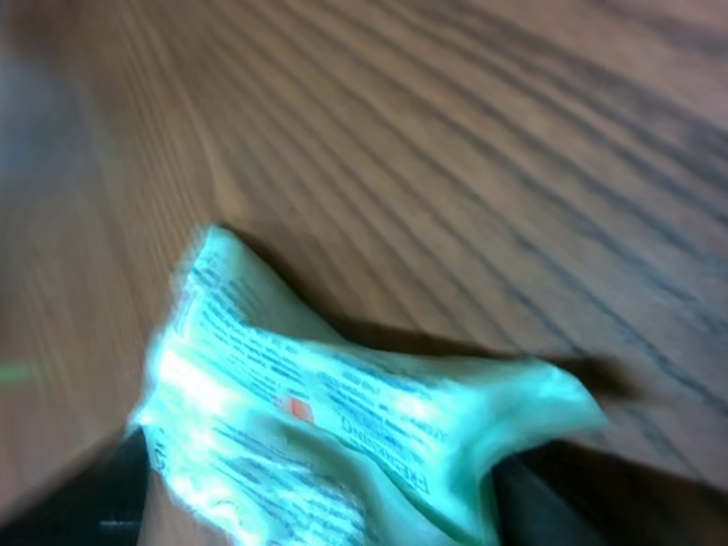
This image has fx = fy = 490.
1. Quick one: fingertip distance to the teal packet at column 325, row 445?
roughly 0.006 meters
